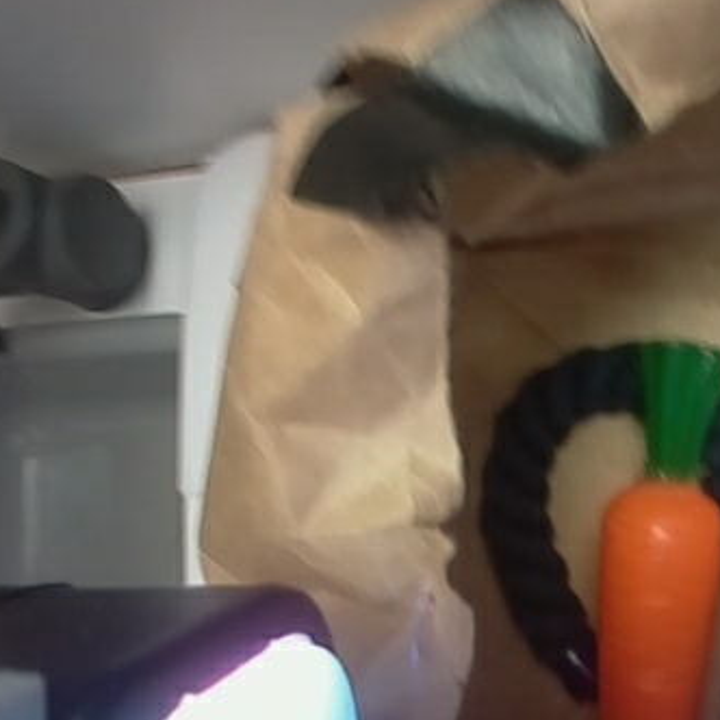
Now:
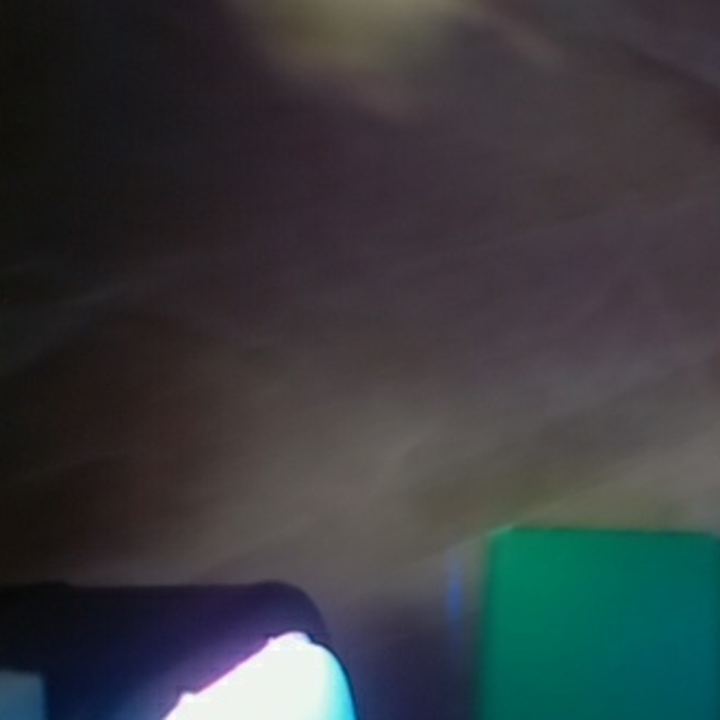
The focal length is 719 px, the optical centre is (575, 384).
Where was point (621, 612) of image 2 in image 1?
out of view
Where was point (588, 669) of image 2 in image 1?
out of view
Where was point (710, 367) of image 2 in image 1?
out of view
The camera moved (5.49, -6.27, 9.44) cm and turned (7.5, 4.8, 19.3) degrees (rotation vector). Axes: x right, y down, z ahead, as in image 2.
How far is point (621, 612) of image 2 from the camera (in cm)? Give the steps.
Same point in image 1: out of view, so can't triangulate
Depth: about 8.2 cm
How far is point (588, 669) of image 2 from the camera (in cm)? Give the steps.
Same point in image 1: out of view, so can't triangulate
Depth: about 8.0 cm
